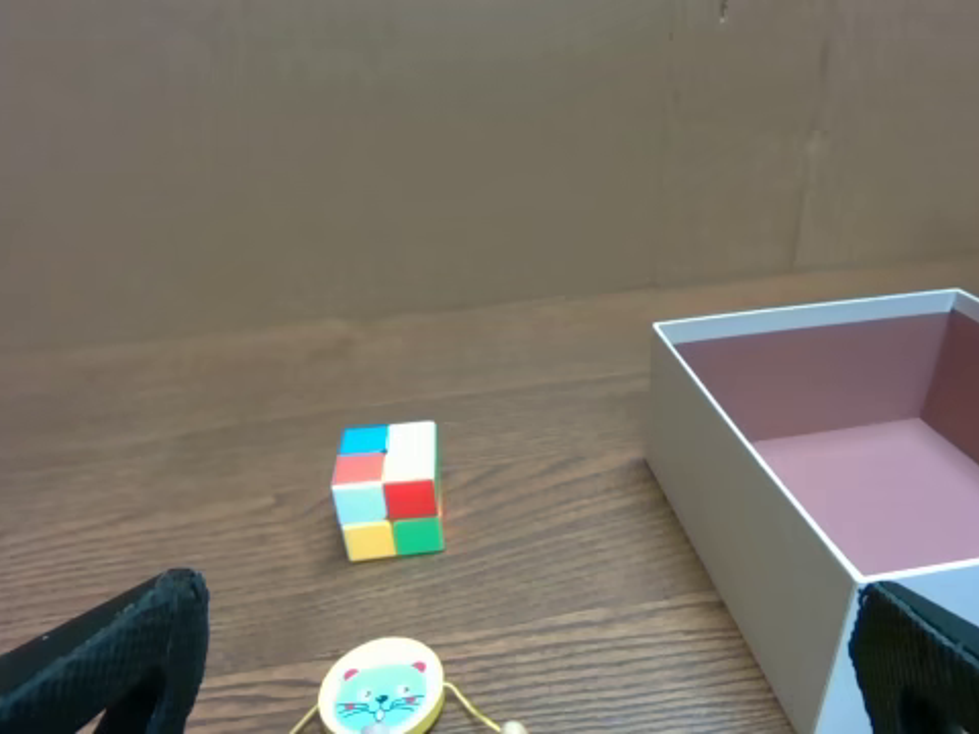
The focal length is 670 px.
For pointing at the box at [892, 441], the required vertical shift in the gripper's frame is down.
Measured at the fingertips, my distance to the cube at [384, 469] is 9.4 inches.
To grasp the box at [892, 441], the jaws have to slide right.
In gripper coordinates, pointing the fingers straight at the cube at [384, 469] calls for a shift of 2.9 inches left and 4.5 inches down.
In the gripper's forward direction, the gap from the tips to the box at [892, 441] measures 11.0 inches.
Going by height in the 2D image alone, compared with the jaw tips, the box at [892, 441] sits higher.
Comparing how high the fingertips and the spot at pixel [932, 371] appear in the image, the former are lower.
